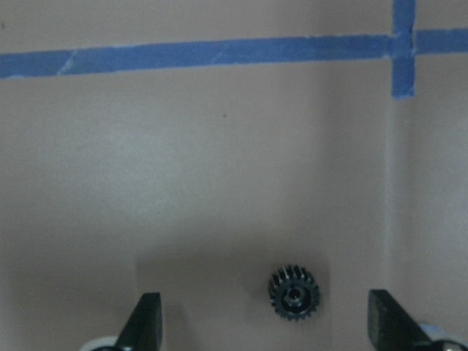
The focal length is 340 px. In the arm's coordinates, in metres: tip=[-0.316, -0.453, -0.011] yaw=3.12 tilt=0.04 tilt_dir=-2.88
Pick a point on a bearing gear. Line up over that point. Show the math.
Bearing gear: pixel (293, 293)
Spot straight below the gripper: (262, 298)
Gap right in the image ≈ 0.013 m
Gap up in the image ≈ 0.006 m
Image right, in the arm's axes = (cos(yaw), sin(yaw)) = (cos(3.12), sin(3.12)) = (-1.000, 0.022)
Image up, in the arm's axes = (-sin(yaw), cos(yaw)) = (-0.022, -1.000)
Move = gap right × image right + gap up × image up = 0.013 × (-1.000, 0.022) + 0.006 × (-0.022, -1.000) = (-0.013, -0.006) m
New position = tip + move = (-0.316, -0.453) + (-0.013, -0.006) = (-0.329, -0.459) m
Length of the move = √((-0.013)² + (-0.006)²) = 0.014 m
Lined up before the move (within 0.02 m)? 0.014 < 0.02, so yes
